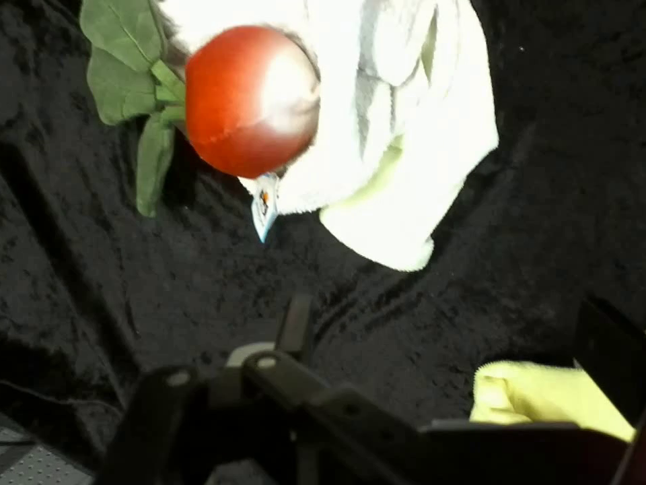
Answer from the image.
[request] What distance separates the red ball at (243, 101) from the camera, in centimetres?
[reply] 26.1 cm
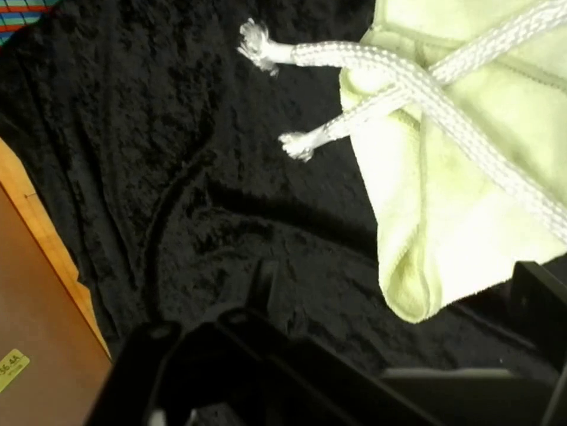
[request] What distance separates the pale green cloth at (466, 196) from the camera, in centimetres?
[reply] 22.1 cm
